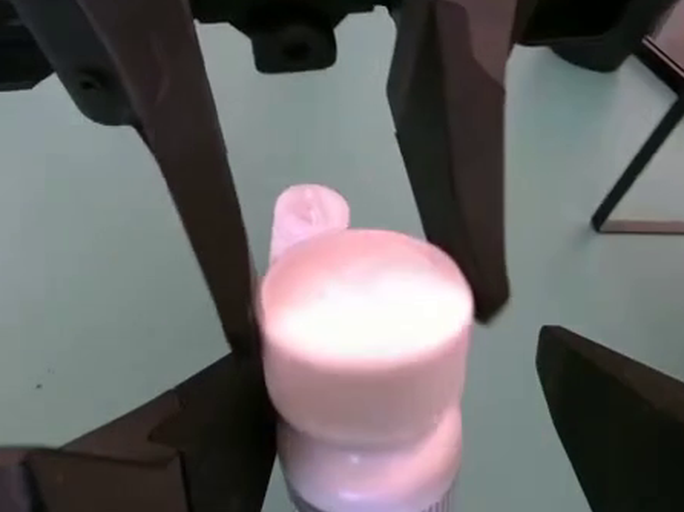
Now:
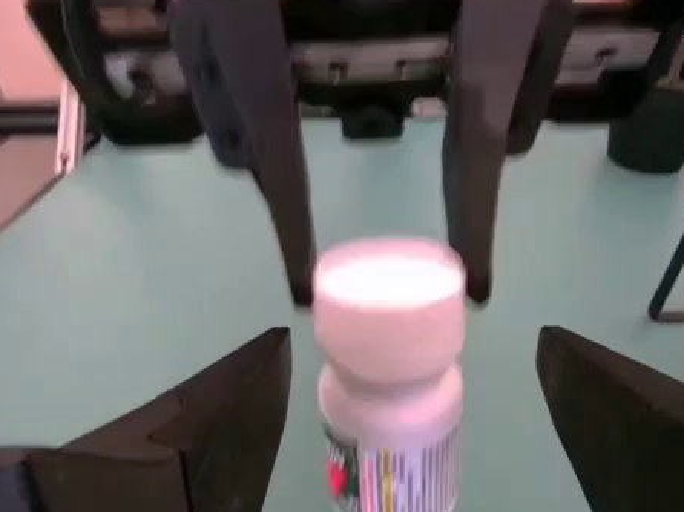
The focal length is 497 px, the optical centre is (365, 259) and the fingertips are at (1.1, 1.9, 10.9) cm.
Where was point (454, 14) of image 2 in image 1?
out of view
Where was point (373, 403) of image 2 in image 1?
[354, 466]
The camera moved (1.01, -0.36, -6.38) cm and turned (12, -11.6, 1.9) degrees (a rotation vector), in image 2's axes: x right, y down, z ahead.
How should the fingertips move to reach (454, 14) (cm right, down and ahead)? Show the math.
Same point in image 1: out of view, so can't triangulate
Depth ≈ 13.9 cm
Right of the camera = (x - centre x) × depth / focal length = (454 - 365) × 13.9 / 497 = 2.5 cm
Down from the camera = (y - centre y) × depth / focal length = (14 - 259) × 13.9 / 497 = -6.9 cm
From the fingertips = (right, down, depth) - fingertips = (2.5, -6.9, 13.9) - (1.1, 1.9, 10.9) = (1.4, -8.8, 3.0) cm
Between the fingers? no
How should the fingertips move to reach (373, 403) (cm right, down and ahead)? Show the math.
Same point in image 1: (354, 466)
Lens distortion: small
Corrected for the turn = (354, 466) rotated by (-12, 11.6, -1.9) degrees = (471, 606)
Parallax in y = 606 - 403 = 203 px
Pixels from centre = 606 - 259 = 347 px
Depth = (focal length × move down - pixels from centre × move ahead) / parallax = (497 × (-0.36) - 347 × (-6.38)) / 203 = (-178.92 - (-2213.86)) / 203 = 2034.94 / 203 = 10.0 cm
Right of the camera = (x - centre x) × depth / focal length = (373 - 365) × 10.0 / 497 = 0.2 cm
Down from the camera = (y - centre y) × depth / focal length = (403 - 259) × 10.0 / 497 = 2.9 cm
From the fingertips = (right, down, depth) - fingertips = (0.2, 2.9, 10.0) - (1.1, 1.9, 10.9) = (-0.9, 1.0, -0.9) cm
Between the fingers? yes
